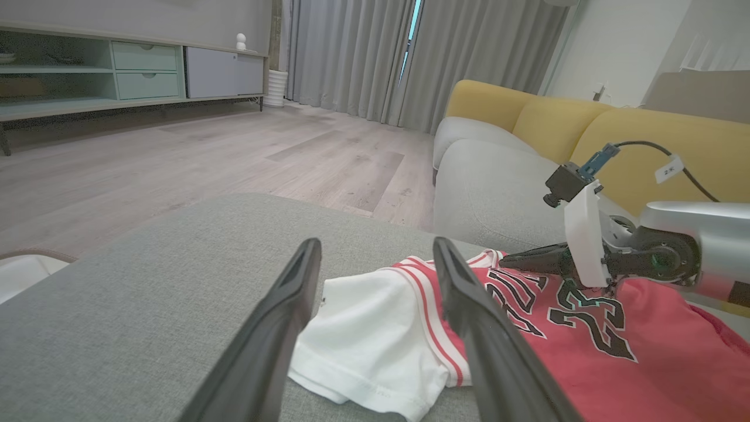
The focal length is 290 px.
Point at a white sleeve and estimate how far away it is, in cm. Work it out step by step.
Location: (365, 361)
Endpoints: (353, 401), (407, 281)
Apparent size = √((407 − 353)² + (401 − 281)²) = 132 px
Real size ≈ 8.8 cm
Depth = focal length × real size / apparent size = 290 × 8.8 / 132 = 19.3 cm
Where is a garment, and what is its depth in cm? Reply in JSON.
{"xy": [644, 358], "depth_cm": 25.4}
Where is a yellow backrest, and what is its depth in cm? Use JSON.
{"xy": [626, 180], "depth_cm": 99.8}
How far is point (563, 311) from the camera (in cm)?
28.9
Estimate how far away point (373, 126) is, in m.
3.12
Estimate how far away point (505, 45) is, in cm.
293.7
